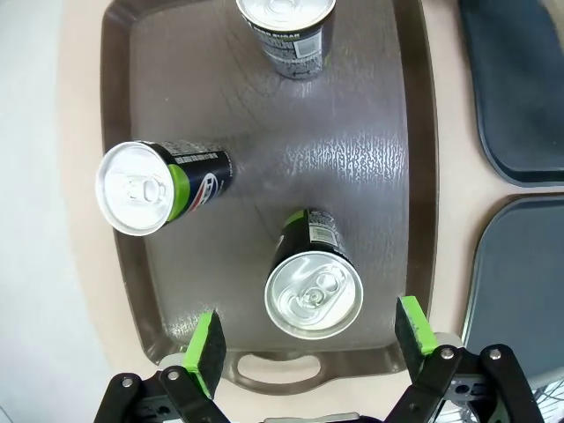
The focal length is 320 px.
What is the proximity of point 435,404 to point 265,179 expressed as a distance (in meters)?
0.228

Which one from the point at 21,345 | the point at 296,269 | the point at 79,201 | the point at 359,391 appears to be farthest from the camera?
the point at 21,345

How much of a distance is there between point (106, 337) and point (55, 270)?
10.9 centimetres

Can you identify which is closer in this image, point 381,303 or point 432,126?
point 432,126

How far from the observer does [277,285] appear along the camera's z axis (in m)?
0.164

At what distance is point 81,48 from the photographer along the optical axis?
0.863 ft

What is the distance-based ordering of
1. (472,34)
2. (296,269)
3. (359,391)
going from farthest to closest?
(359,391) → (472,34) → (296,269)

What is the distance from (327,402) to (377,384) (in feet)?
0.210

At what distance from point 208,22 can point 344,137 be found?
0.161 m

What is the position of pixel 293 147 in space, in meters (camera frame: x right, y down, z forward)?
(0.009, -0.057, 0.264)

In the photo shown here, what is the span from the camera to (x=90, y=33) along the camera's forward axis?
0.259 m

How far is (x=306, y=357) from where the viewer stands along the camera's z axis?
0.309 meters

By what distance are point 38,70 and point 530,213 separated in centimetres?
57.2

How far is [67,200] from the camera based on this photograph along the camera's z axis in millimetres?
304

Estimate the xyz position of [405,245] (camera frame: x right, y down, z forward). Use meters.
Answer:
(0.112, 0.027, 0.274)

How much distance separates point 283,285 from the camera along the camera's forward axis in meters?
0.164

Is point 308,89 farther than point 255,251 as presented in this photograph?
No

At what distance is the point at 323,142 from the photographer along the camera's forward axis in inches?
10.27

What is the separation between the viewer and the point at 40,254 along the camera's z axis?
0.329m

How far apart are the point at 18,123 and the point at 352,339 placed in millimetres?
470

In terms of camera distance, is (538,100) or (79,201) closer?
(538,100)

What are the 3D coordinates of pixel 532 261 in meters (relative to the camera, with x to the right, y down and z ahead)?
(0.270, 0.049, 0.266)

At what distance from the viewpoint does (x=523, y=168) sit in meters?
0.247
